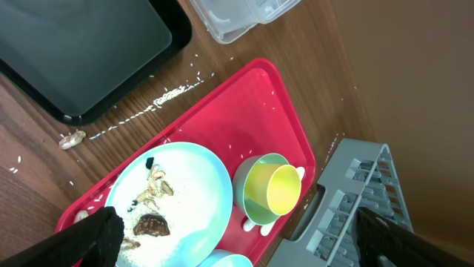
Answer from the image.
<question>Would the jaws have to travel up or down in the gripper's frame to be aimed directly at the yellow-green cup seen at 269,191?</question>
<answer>down</answer>
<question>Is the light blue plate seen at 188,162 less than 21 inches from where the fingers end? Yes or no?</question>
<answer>yes</answer>
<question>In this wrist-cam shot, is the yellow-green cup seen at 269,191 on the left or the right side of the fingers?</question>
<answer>right</answer>
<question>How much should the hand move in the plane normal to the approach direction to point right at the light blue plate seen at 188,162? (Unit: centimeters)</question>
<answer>left by 6.9 centimeters and down by 11.3 centimeters</answer>
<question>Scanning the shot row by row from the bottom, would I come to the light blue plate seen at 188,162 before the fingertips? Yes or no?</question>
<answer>no</answer>
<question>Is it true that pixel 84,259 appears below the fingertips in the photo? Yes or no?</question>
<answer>yes</answer>
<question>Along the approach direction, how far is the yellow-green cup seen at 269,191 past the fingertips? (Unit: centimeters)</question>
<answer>22.0 centimeters</answer>
